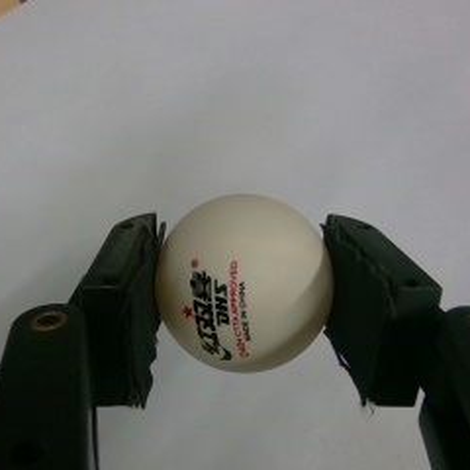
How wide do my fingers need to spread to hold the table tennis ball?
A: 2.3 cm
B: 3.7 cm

B

